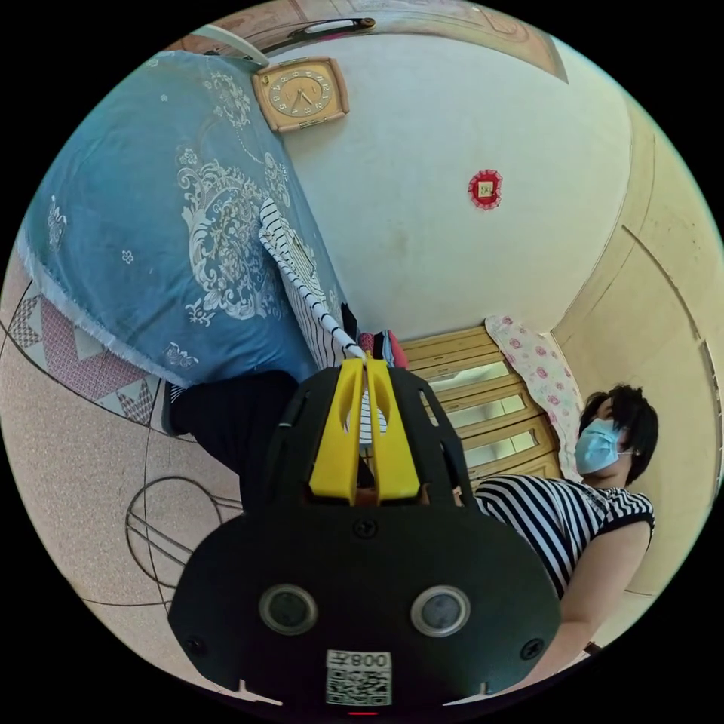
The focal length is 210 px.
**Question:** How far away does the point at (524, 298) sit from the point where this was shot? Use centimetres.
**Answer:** The camera is 187.8 cm from the point at (524, 298).

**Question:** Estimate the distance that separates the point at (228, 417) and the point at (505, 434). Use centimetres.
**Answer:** That's roughly 216.1 cm.

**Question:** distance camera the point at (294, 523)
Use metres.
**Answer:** Roughly 0.047 m from the viewpoint.

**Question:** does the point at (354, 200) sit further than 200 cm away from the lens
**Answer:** nope

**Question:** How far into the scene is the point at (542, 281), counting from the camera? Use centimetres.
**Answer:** 165.0 cm or so.

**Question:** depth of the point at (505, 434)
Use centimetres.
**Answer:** Maybe 168.7 cm.

